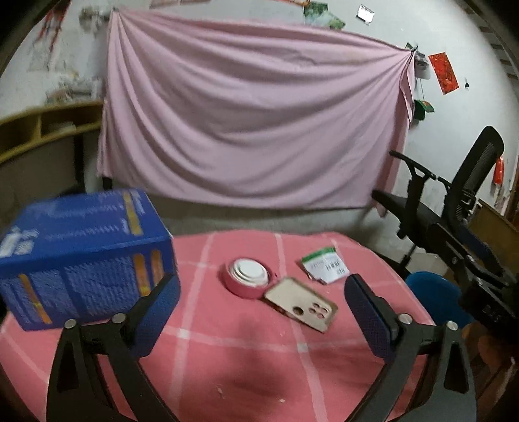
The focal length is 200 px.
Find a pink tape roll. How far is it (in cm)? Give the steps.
Position in the image: (246, 277)
Endpoints: (223, 265), (268, 288)
Span in pixels = √((268 − 223)² + (288 − 265)²) = 51 px
Real span ≈ 5.4 cm
Depth = focal length × real span ÷ span in pixels = 200 × 5.4 ÷ 51 = 21.2 cm
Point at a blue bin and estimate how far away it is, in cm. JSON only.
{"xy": [424, 281], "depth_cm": 35.1}
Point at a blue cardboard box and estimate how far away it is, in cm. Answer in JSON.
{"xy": [114, 242], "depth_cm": 11.1}
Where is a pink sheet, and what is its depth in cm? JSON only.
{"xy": [255, 115], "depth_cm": 84.4}
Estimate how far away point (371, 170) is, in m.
1.023
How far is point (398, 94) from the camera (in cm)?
78.6
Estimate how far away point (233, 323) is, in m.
0.158
